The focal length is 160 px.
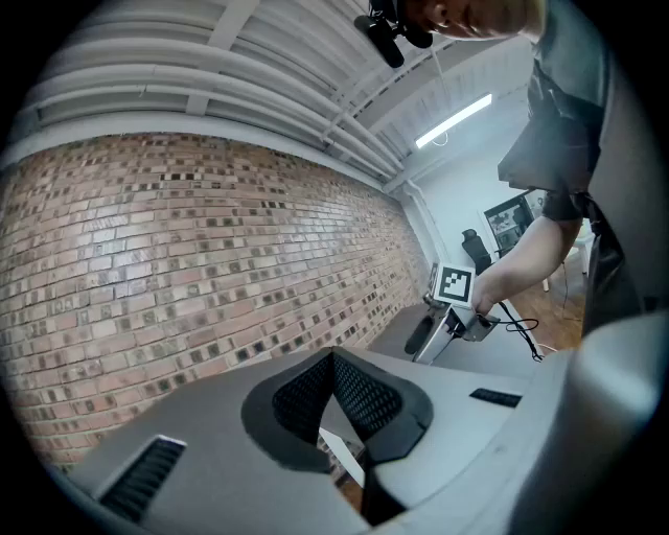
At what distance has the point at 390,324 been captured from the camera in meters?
1.110

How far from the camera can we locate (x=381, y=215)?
6.774ft

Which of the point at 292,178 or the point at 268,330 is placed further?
the point at 292,178

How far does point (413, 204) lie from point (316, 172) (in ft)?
8.434

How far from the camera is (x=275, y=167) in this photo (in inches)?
40.57

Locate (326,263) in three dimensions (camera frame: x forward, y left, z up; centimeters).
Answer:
(103.3, 4.6, -0.3)

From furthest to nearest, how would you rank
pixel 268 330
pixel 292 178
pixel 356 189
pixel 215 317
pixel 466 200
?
pixel 466 200 → pixel 356 189 → pixel 292 178 → pixel 268 330 → pixel 215 317

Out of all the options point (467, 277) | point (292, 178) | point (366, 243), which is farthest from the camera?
point (366, 243)

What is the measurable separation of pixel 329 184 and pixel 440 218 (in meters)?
2.458

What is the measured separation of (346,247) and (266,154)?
0.973 m

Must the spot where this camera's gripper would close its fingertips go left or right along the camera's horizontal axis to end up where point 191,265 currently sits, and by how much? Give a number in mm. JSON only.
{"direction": "left", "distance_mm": 581}

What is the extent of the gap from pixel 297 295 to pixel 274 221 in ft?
1.467

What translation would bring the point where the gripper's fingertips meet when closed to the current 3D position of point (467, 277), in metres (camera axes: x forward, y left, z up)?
(0.100, -0.210, 0.030)

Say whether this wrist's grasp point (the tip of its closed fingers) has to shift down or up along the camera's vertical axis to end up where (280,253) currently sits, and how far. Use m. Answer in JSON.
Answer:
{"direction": "up", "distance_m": 0.107}

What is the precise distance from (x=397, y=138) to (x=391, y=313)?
2698 millimetres

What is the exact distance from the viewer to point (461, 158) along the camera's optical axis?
2144 mm

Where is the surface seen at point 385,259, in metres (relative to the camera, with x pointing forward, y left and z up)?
(1.650, -0.558, 0.040)

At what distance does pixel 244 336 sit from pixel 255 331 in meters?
0.053

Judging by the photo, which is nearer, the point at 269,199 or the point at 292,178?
the point at 269,199

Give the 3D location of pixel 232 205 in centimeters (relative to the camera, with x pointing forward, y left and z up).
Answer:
(71.8, 53.1, 30.6)

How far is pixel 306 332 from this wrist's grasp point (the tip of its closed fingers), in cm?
73.1

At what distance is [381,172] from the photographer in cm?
221.2

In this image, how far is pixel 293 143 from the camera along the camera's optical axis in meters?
1.287

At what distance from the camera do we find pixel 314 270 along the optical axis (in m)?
0.942

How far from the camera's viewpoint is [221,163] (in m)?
0.730

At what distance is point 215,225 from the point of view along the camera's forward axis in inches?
24.79

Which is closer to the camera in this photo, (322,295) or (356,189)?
(322,295)
